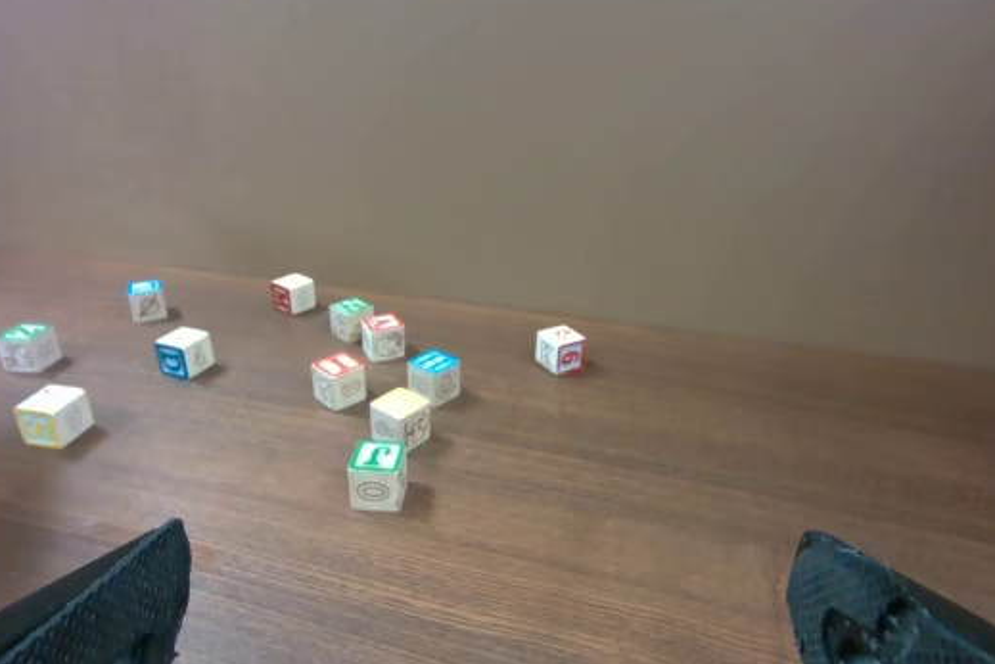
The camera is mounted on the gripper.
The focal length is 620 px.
Operator: If this photo were rotated a quarter turn anticlockwise, which part would the small wooden cube at (56, 419) end up in, bottom or top?
A) bottom B) top
Robot: A
Operator: From the viewpoint of someone standing in front of the camera but facing toward the lens, on which side, left or right, does the red-faced cube at (558, 342) sit relative to the small wooden cube at (56, 419)?
A) right B) left
Robot: B
